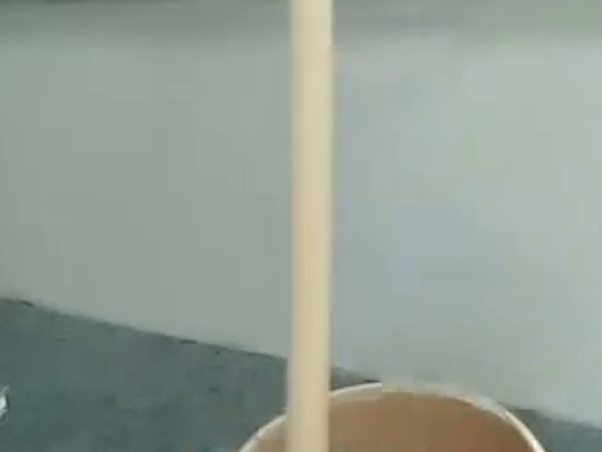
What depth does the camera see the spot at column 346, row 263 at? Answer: From where the picture was taken, the spot at column 346, row 263 is about 50.4 cm away.
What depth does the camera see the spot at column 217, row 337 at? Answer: From where the picture was taken, the spot at column 217, row 337 is about 59.8 cm away.
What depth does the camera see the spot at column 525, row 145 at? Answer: From where the picture was taken, the spot at column 525, row 145 is about 40.9 cm away.
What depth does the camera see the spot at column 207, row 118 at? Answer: From where the picture was taken, the spot at column 207, row 118 is about 51.1 cm away.
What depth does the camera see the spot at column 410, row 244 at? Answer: From where the picture was taken, the spot at column 410, row 244 is about 47.3 cm away.
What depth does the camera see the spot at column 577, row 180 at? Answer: From where the picture was taken, the spot at column 577, row 180 is about 40.2 cm away.
